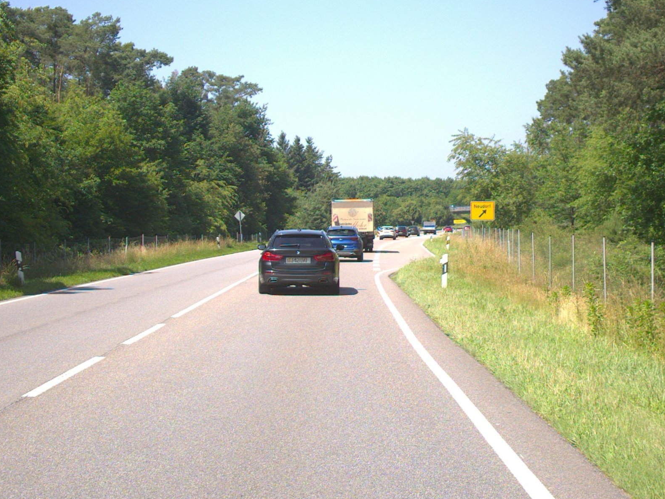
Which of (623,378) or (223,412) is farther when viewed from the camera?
(623,378)

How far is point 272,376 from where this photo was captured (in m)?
14.8

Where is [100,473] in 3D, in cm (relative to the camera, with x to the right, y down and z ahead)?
(-146, 140, 908)

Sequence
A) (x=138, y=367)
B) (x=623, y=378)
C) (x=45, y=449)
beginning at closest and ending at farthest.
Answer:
(x=45, y=449), (x=623, y=378), (x=138, y=367)

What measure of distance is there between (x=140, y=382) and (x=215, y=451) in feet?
14.4

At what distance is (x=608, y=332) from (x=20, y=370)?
26.6ft

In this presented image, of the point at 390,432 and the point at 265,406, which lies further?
the point at 265,406

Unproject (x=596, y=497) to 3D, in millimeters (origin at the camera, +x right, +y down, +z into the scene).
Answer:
(1521, 1419, 8292)

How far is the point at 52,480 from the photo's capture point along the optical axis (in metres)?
8.65

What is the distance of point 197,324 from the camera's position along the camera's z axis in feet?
74.0

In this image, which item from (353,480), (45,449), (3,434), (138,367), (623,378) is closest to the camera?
(353,480)

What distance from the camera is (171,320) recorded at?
2362 cm

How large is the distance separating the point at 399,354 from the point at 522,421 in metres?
5.98

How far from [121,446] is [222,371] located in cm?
516

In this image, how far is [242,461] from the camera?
31.4 ft

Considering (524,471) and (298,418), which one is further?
(298,418)

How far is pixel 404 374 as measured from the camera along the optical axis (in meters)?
15.2

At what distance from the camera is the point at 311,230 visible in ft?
106

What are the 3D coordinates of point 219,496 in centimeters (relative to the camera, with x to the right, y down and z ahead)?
(-65, 141, 830)

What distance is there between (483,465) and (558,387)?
3607 mm

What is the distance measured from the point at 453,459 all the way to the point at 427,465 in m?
0.24

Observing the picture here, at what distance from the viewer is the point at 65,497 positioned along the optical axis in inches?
322

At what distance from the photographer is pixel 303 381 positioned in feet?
47.3
